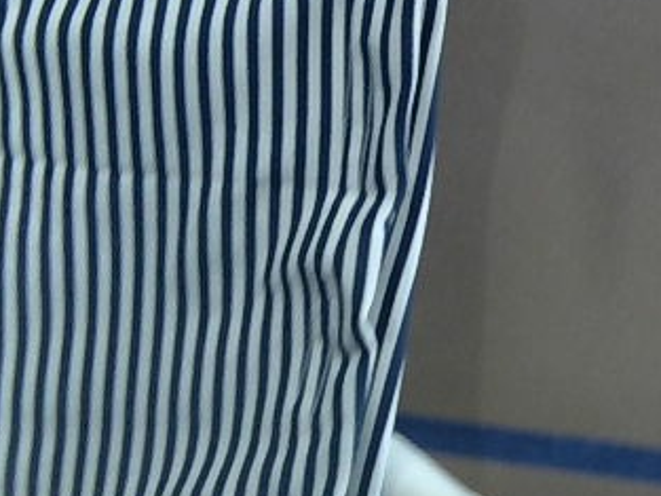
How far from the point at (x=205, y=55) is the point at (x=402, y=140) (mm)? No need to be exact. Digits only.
56
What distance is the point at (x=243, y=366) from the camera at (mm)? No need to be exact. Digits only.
263
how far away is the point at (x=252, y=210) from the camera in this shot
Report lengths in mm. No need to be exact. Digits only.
260
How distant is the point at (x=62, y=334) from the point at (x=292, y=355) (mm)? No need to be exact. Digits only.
63
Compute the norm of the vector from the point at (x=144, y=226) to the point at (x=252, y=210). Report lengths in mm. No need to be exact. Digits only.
29
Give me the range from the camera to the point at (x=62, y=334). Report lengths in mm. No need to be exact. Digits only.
274
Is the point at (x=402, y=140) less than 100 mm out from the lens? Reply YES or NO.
NO
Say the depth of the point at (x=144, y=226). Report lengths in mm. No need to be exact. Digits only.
267
